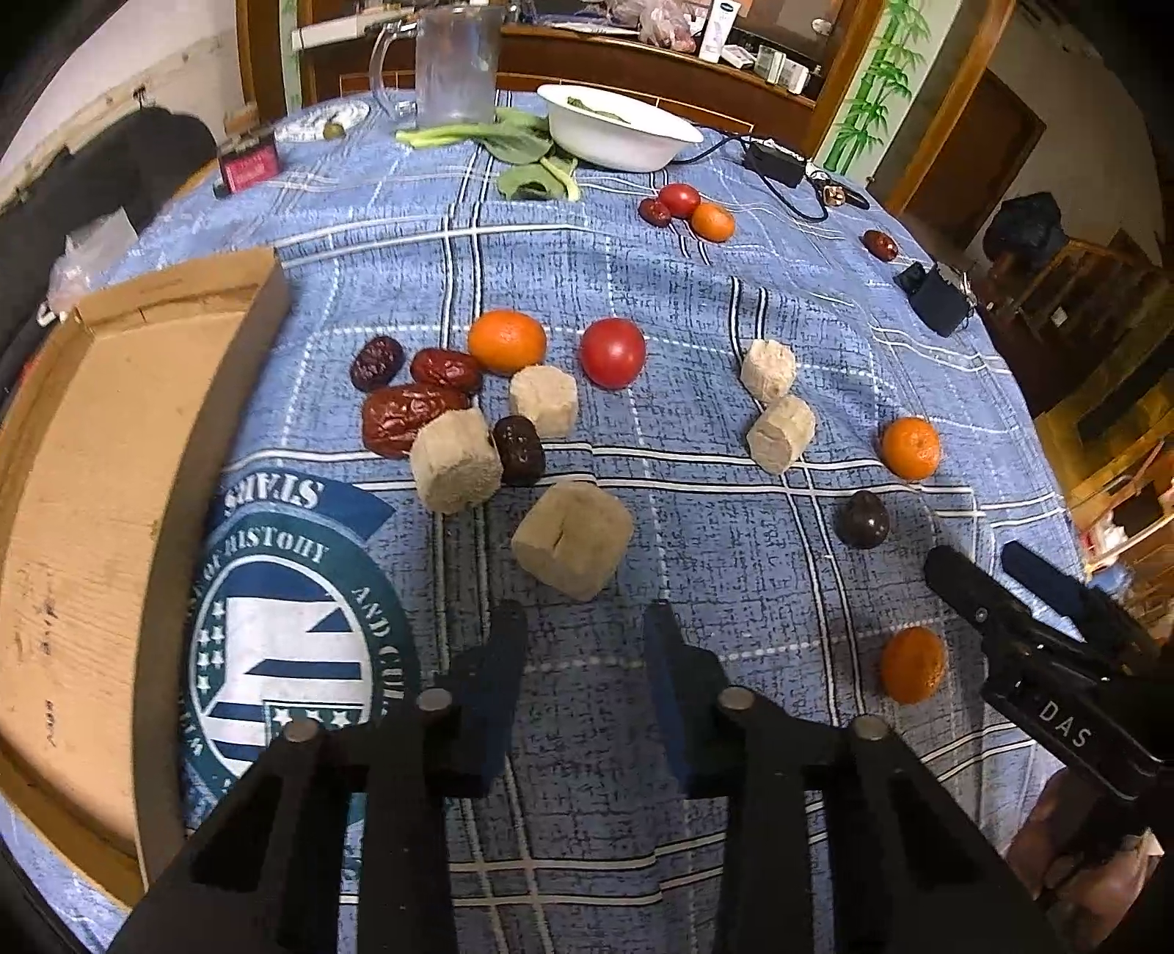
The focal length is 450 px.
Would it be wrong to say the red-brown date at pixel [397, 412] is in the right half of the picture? Yes.
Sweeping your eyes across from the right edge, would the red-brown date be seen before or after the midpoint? After.
